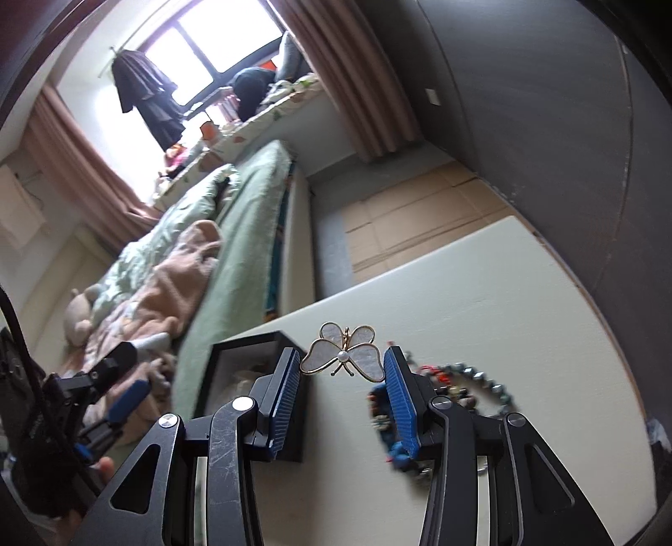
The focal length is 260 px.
[request] Does the box located at (248, 370) appear closer to the camera than the gold-rimmed pearly butterfly brooch located at (342, 353) in this picture? Return a boolean.
[reply] False
[request] Now determine: pixel (164, 168) or pixel (457, 114), which is farther from the camera?
[reply] Pixel (164, 168)
[request] For pixel (494, 398) and pixel (247, 109), whose distance to the camera is larger?
[reply] Pixel (247, 109)
[request] From this vantage point, how far off is pixel (306, 138)?
[reply] 1419 millimetres
[request] Report the depth value at pixel (396, 481).
[reply] 154 millimetres
[request] Depth of pixel (226, 386) from the viewer?
[reply] 261 millimetres
